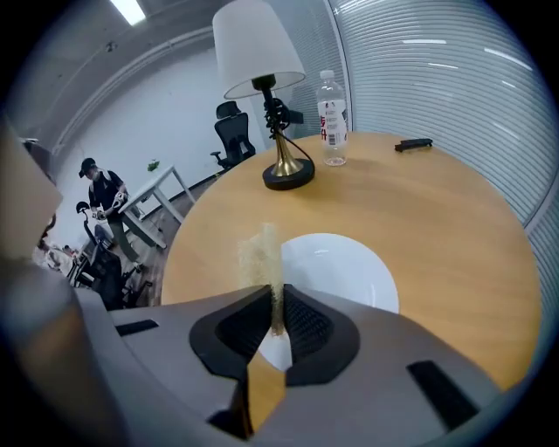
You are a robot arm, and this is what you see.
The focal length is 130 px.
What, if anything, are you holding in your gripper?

I'm holding a pale yellow, porous-looking piece that resembles a sponge between my black fingertips.

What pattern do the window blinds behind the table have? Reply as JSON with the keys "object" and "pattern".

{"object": "window blinds", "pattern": "horizontal slats"}

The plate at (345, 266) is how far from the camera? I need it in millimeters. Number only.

137

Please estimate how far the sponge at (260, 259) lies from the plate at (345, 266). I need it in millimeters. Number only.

96

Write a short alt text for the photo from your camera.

A robot gripper reaches over a round wooden table in an office, with a lamp near the table's far edge.

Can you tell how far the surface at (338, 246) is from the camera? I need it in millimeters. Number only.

155

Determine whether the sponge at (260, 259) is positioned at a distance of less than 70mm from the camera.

no

